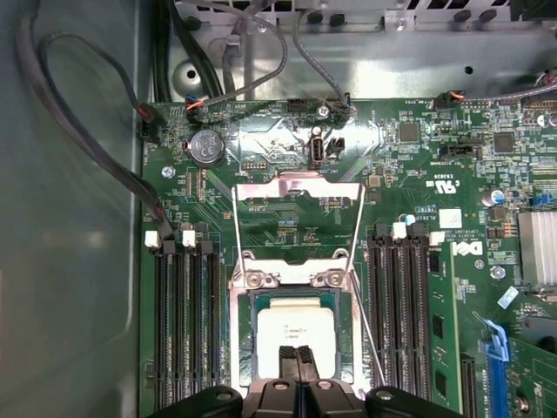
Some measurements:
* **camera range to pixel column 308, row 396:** 0.112 meters
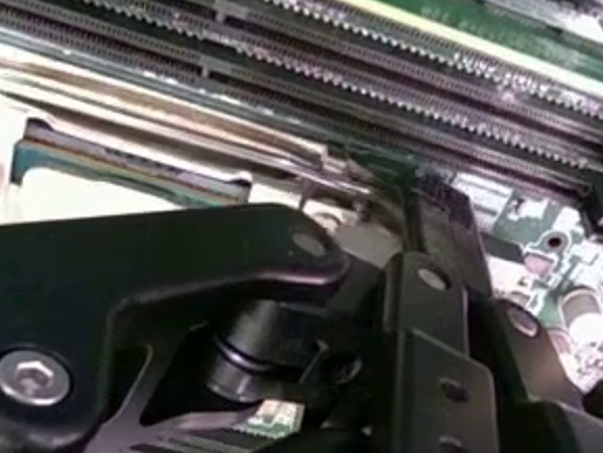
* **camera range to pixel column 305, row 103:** 0.142 meters
